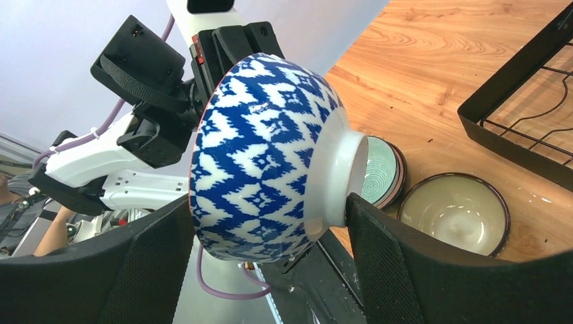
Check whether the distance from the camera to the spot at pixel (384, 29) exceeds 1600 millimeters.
no
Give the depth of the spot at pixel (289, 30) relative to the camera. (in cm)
70.8 centimeters
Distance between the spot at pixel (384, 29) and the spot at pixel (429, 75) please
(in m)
0.215 meters
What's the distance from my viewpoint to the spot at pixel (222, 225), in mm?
120 millimeters
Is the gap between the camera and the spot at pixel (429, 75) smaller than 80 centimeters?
yes
